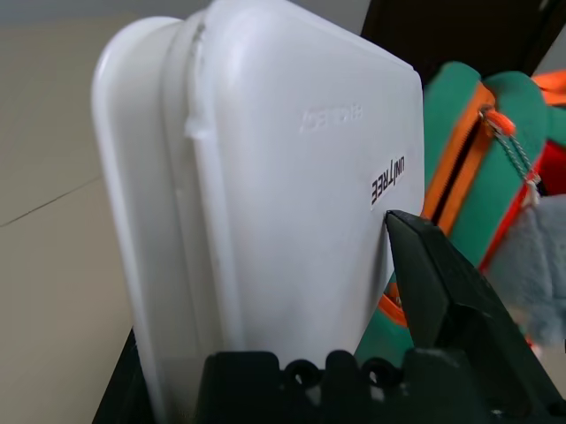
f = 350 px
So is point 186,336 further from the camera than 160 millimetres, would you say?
No.
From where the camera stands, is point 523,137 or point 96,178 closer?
point 523,137
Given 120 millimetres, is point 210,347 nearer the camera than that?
Yes.
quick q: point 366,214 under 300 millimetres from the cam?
Yes.
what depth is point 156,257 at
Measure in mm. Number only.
72
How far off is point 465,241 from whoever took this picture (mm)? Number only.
250
